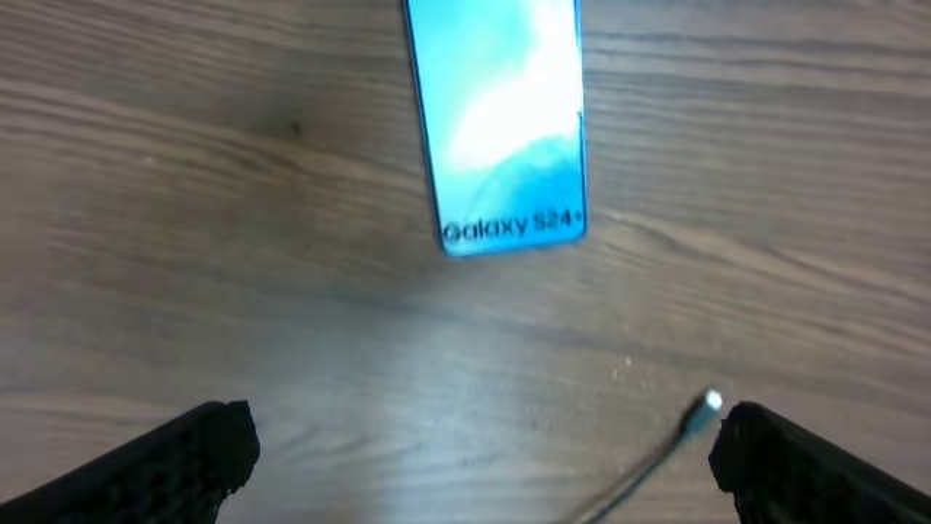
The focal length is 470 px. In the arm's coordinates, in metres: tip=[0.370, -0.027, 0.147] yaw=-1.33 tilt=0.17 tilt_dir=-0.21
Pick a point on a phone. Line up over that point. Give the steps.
Phone: pixel (502, 133)
Going straight down, the gripper lands at: (443, 240)
Error right in the picture ≈ 0.027 m
Error up in the picture ≈ 0.052 m
Picture right, in the arm's axes = (cos(yaw), sin(yaw)) = (cos(-1.33), sin(-1.33)) = (0.238, -0.971)
Picture up, in the arm's axes = (-sin(yaw), cos(yaw)) = (0.971, 0.238)
Move = error right * picture right + error up * picture up = 0.027 * (0.238, -0.971) + 0.052 * (0.971, 0.238) = (0.057, -0.014) m
Target = tip + move = (0.370, -0.027) + (0.057, -0.014) = (0.427, -0.041) m
Length of the move = sqrt(0.057^2 + (-0.014)^2) = 0.059 m
Lined up to begin with (within 0.02 m)? 0.059 >= 0.02, so no
